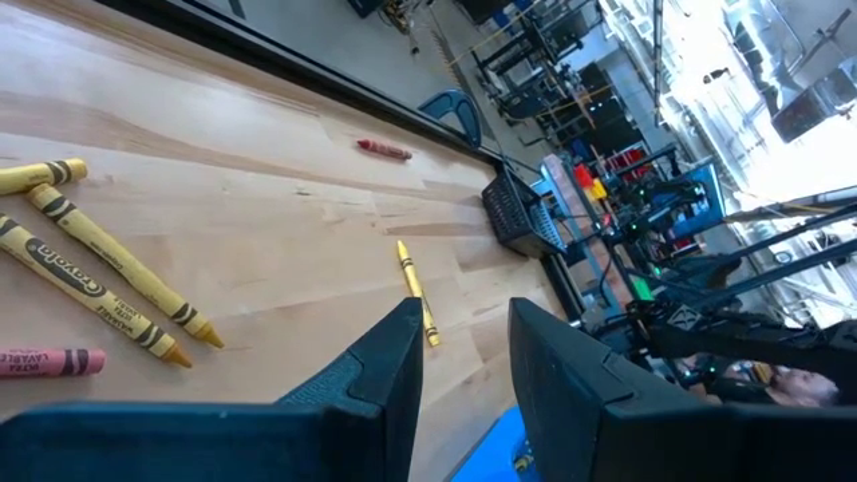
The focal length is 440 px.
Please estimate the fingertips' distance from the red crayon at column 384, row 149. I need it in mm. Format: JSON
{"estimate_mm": 351}
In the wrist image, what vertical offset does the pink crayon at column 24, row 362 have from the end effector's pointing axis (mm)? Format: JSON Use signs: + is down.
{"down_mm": 26}
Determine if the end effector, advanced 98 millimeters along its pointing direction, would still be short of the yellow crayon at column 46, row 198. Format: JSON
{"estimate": false}
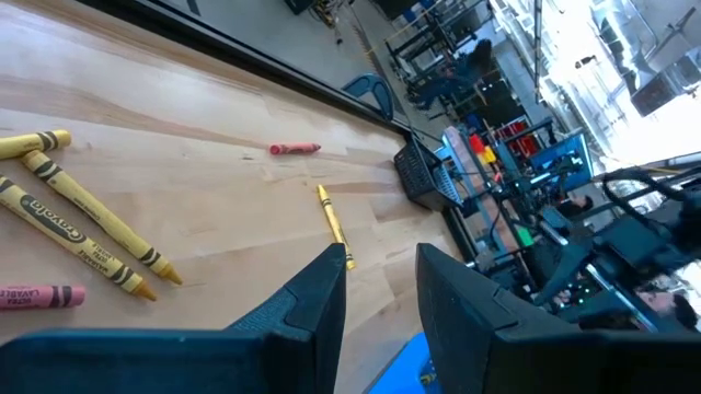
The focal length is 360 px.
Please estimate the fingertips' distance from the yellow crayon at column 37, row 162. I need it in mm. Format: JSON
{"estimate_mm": 171}
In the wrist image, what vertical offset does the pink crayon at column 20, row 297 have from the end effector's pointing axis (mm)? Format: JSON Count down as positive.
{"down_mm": 27}
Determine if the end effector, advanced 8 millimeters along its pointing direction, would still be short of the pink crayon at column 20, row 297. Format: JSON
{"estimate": true}
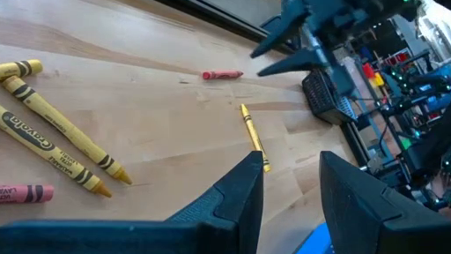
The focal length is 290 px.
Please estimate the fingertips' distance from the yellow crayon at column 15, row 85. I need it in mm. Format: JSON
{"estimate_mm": 170}
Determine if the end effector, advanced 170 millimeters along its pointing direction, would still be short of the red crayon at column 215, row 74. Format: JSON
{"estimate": true}
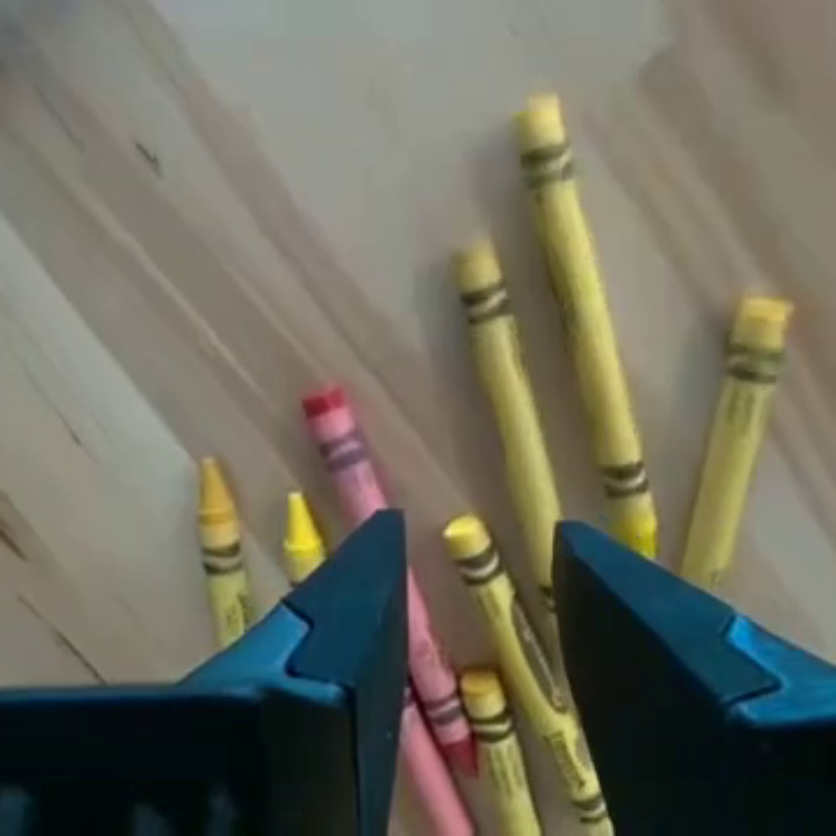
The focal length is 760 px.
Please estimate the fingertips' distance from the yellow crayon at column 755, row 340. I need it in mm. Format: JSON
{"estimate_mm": 71}
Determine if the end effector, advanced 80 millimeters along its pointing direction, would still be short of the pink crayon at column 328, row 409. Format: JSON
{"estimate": false}
